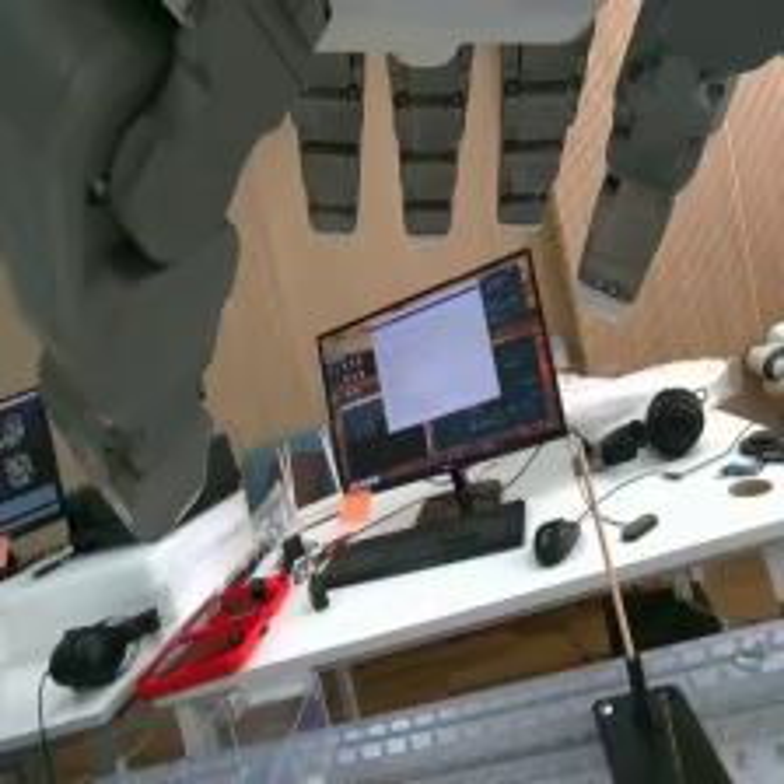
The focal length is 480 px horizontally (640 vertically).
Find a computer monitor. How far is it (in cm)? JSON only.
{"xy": [460, 372], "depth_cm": 109.9}
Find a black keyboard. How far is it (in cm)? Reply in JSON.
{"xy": [428, 544], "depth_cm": 96.8}
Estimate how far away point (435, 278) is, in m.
2.763
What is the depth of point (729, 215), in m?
2.363
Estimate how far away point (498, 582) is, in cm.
77.7
